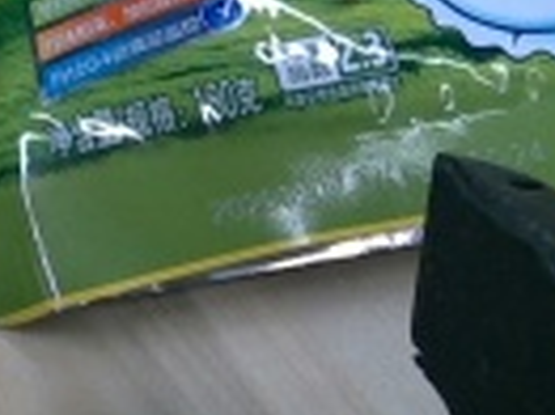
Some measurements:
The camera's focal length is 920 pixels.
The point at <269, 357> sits 0.143 metres from the camera.
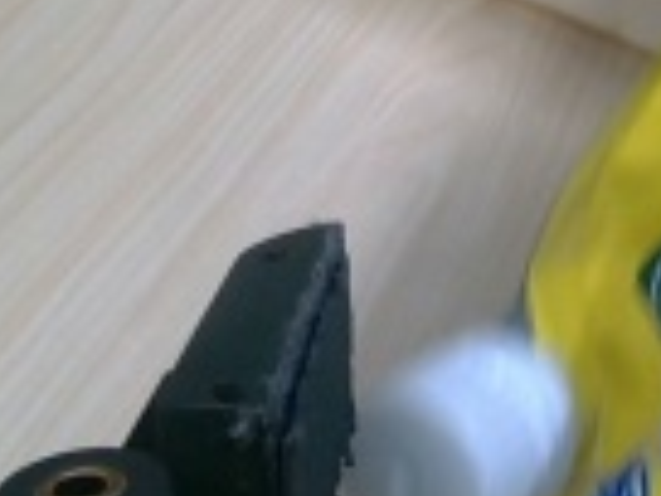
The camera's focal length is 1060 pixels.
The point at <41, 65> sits 0.398 metres from the camera.
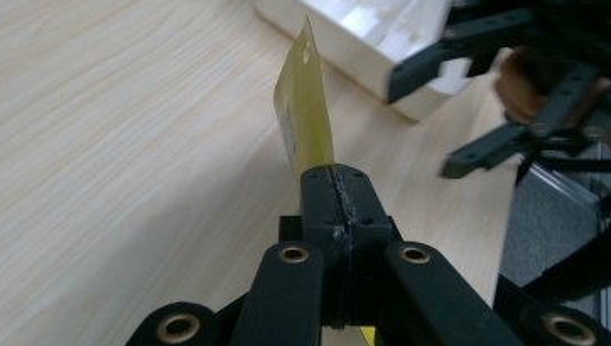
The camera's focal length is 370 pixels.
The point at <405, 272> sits 0.066 metres from the camera.
